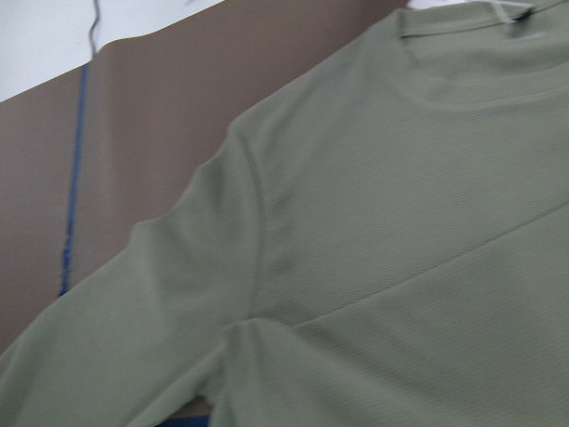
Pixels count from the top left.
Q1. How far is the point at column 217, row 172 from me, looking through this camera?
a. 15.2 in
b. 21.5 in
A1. a. 15.2 in

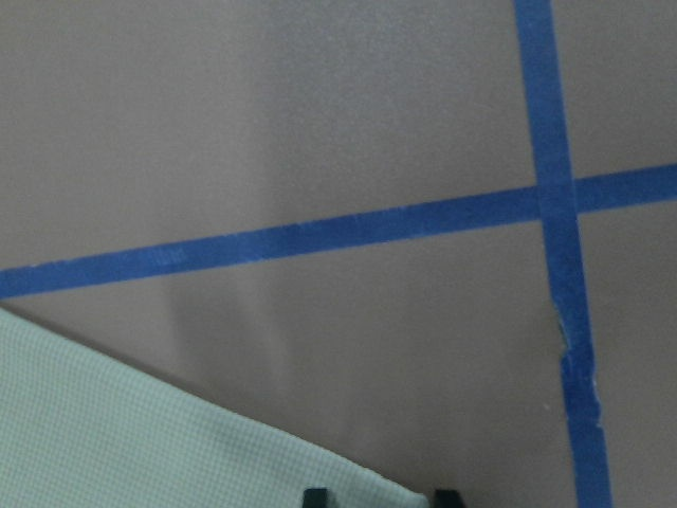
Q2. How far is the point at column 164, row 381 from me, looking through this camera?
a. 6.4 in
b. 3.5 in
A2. a. 6.4 in

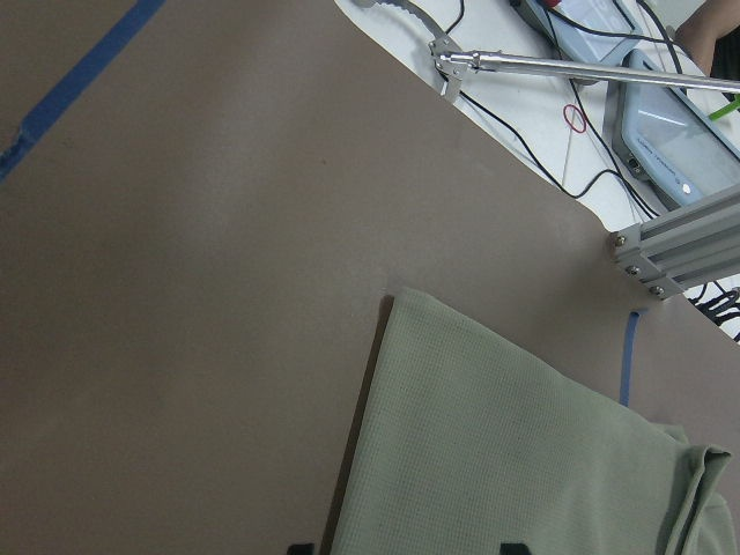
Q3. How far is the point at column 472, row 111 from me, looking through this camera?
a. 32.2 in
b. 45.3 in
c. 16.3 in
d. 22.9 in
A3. d. 22.9 in

